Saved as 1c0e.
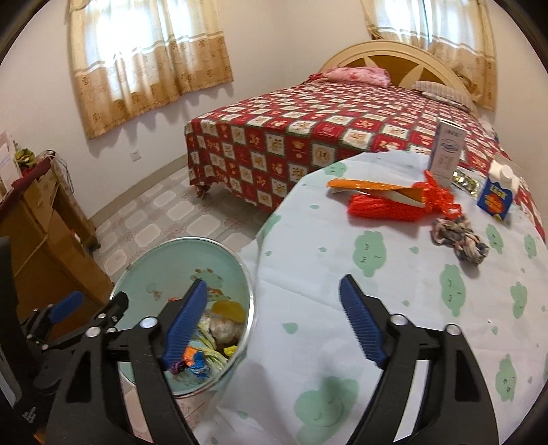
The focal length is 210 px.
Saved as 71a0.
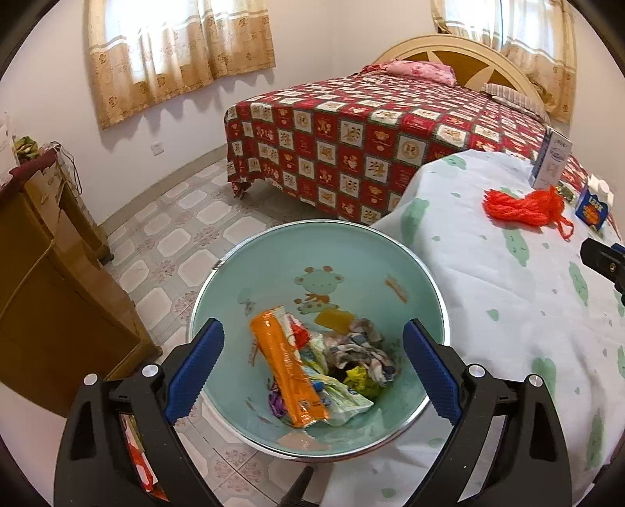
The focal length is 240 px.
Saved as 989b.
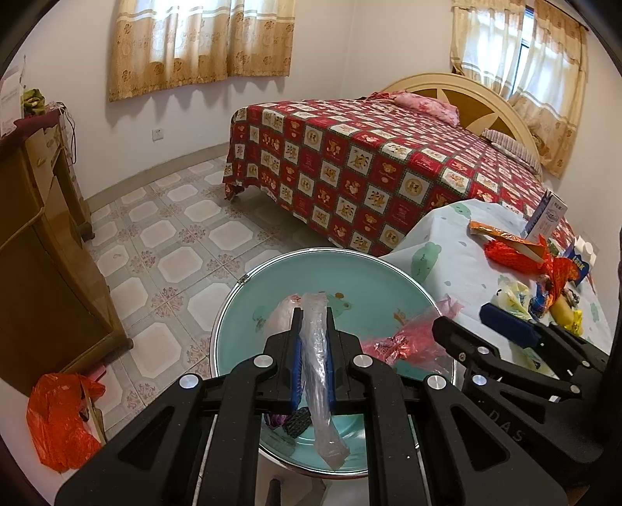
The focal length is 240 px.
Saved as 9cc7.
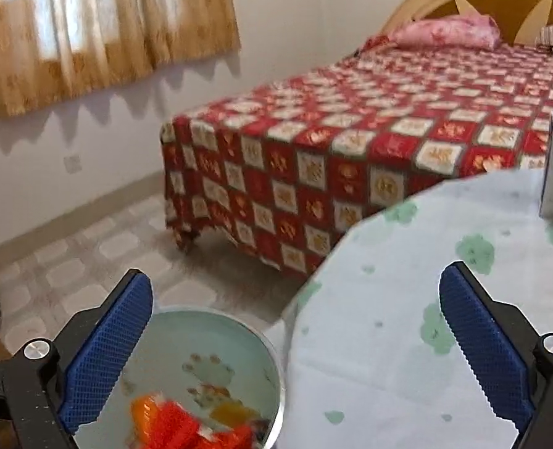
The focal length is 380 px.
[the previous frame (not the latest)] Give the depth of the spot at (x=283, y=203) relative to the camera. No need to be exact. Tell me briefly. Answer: The spot at (x=283, y=203) sits about 106 cm away.
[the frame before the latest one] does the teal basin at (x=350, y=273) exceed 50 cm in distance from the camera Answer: No
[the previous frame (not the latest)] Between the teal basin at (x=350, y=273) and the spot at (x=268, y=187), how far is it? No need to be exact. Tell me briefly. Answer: Looks like 90 cm.
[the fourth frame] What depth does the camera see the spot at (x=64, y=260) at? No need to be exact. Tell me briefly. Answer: The camera is 163 cm from the spot at (x=64, y=260).
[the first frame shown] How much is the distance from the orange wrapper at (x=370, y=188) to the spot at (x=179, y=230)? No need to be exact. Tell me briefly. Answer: It's about 121 cm.
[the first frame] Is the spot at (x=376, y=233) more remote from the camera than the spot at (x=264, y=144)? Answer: No
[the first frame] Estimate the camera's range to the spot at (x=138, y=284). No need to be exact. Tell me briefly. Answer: The depth is 28 cm.
